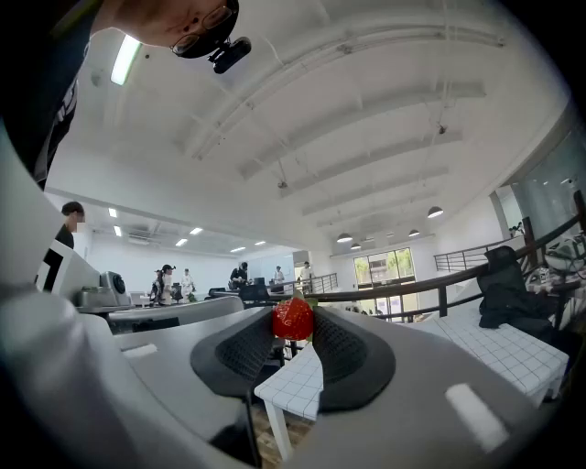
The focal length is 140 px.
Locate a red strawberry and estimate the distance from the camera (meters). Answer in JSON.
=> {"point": [293, 318], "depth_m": 0.10}
